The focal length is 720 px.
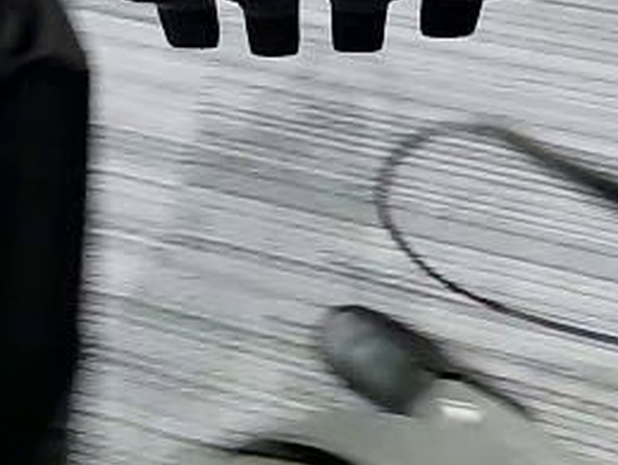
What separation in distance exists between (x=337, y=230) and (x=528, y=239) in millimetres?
165

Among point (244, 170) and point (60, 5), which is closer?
point (60, 5)

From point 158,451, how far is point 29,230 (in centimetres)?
62.9

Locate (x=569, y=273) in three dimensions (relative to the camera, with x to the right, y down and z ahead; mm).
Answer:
(221, 33, 608)

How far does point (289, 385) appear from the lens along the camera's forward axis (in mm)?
635

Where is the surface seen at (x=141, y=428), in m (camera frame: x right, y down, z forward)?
(-0.147, 0.172, 0.649)

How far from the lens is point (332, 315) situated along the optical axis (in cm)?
63.3

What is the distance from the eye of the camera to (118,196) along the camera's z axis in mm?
667

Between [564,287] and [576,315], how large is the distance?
0.083ft

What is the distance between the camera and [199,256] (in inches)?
25.74

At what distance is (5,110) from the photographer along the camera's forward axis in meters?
0.052

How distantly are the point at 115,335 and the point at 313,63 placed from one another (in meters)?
0.307

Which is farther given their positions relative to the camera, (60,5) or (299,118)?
(299,118)

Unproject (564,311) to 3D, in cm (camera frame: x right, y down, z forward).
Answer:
(21.5, 6.5, 60.7)

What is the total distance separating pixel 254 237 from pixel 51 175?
1.940 ft

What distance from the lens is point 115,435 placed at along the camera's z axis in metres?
0.652

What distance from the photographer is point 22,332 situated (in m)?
0.060

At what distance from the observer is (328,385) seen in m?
0.631

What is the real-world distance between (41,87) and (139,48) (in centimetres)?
65.7

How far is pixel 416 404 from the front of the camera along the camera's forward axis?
594mm
